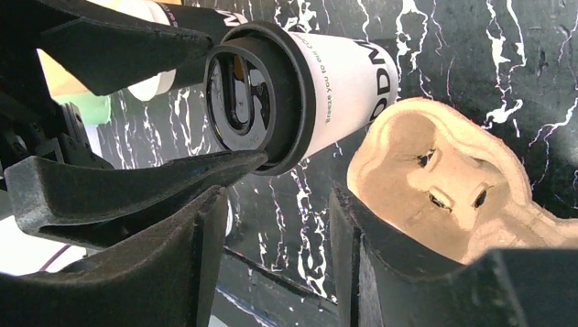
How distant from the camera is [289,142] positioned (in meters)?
0.218

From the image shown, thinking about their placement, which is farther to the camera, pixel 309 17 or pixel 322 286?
pixel 322 286

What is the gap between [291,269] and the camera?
0.444 m

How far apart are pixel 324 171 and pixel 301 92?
0.547 feet

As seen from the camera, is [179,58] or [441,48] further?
[441,48]

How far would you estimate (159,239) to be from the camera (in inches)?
3.64

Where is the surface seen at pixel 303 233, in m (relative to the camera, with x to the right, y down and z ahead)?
(0.015, 0.071, 0.411)

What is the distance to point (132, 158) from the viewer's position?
2.323 ft

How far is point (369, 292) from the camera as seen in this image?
7.4 centimetres

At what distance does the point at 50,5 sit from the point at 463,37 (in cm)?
22.9

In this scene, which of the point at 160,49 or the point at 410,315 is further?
the point at 160,49

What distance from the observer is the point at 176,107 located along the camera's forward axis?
54.3 centimetres

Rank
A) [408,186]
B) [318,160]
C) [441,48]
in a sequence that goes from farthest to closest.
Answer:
[318,160]
[408,186]
[441,48]

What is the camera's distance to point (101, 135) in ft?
2.619

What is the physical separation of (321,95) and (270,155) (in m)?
0.043

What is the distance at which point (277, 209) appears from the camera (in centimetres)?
43.4

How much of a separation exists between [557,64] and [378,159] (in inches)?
4.53

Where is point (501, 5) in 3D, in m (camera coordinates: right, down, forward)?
(0.125, -0.093, 0.226)

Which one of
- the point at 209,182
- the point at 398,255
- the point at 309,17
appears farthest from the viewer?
the point at 309,17

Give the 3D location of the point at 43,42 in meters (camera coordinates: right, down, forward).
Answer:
(-0.117, -0.058, 0.187)

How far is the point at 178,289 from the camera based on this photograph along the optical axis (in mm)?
88

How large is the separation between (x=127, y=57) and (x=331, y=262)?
267mm

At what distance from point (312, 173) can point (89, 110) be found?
1.666 feet
